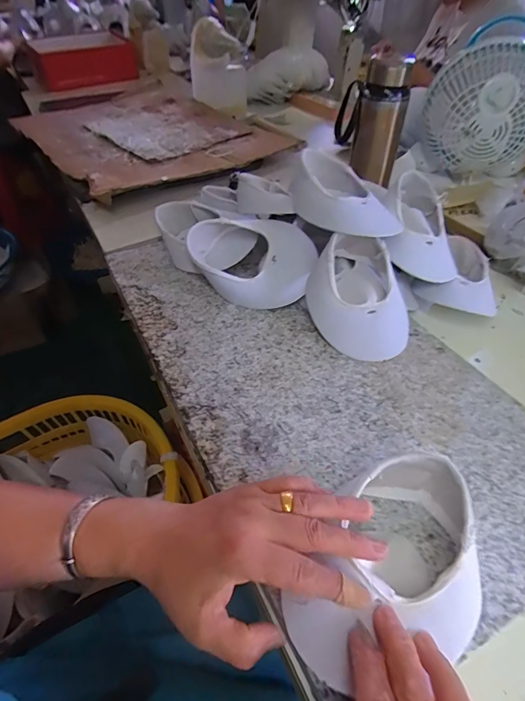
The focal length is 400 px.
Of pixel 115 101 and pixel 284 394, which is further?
pixel 115 101

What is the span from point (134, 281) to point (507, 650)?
53.3 cm

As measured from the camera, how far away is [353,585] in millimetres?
245

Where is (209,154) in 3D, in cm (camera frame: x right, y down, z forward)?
(-11.1, -40.8, 83.4)

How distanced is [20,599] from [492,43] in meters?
1.184

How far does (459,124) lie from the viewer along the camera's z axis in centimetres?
70.2

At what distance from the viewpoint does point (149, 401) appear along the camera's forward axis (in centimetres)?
160.5

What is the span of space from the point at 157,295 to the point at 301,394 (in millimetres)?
244

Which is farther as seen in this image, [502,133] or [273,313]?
[502,133]

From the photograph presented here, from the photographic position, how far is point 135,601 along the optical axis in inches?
17.76

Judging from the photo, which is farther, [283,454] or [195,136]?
[195,136]

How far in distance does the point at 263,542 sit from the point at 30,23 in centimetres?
267.3

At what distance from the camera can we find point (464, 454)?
356 mm

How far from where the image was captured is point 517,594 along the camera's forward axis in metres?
0.277

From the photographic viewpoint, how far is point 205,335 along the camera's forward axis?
47.2cm

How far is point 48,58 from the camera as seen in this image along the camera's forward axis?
52.12 inches

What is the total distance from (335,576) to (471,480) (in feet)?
0.543

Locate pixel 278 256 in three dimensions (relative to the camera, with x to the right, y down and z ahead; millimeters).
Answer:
(20, -117, 501)

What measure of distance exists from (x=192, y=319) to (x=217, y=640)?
33.5cm

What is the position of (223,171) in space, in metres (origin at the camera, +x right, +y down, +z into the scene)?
(-0.075, -0.347, 0.781)

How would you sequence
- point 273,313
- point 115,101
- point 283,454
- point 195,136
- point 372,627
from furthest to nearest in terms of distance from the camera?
point 115,101
point 195,136
point 273,313
point 283,454
point 372,627

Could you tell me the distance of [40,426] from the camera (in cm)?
82.3

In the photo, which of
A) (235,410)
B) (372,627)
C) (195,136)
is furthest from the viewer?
(195,136)
